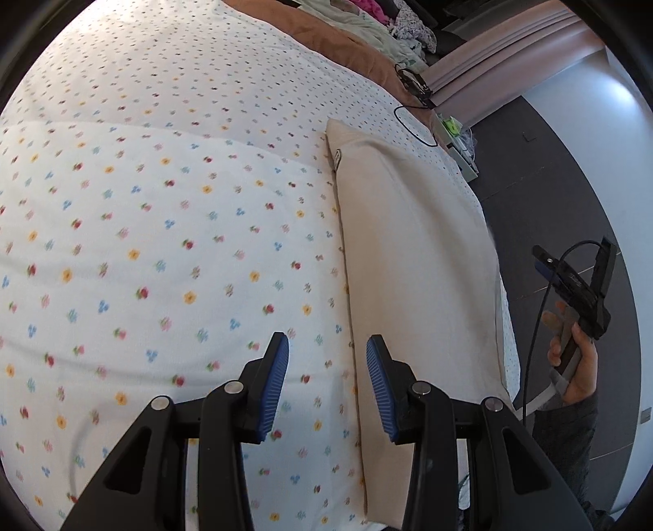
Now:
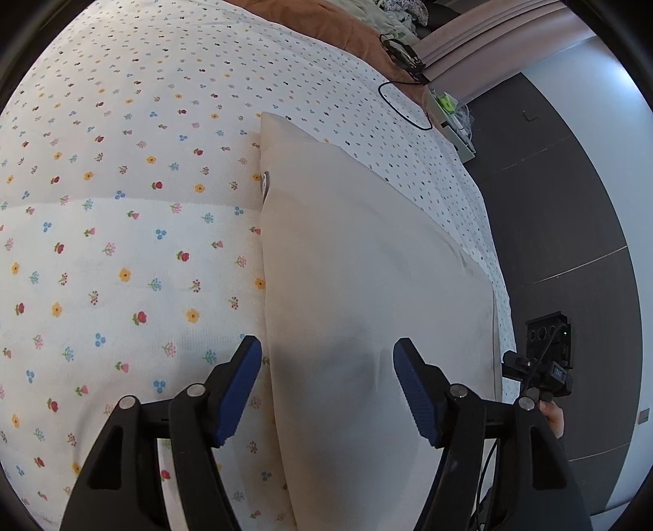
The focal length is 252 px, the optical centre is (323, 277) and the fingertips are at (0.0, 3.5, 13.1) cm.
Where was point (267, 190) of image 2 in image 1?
[340, 159]
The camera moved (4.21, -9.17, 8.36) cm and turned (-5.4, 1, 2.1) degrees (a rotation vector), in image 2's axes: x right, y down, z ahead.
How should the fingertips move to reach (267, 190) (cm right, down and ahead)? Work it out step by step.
In image 1: (340, 159)
Lens distortion: too large to triangulate
Depth ≈ 15.5 cm
Right of the camera ≈ -3.7 cm
Down from the camera ≈ -5.7 cm
Offset = (right, down, depth) - fingertips = (-3.7, -5.7, 15.5) - (0.0, 3.5, 13.1) = (-3.7, -9.2, 2.4) cm
Would closing now pinch that exact spot? no
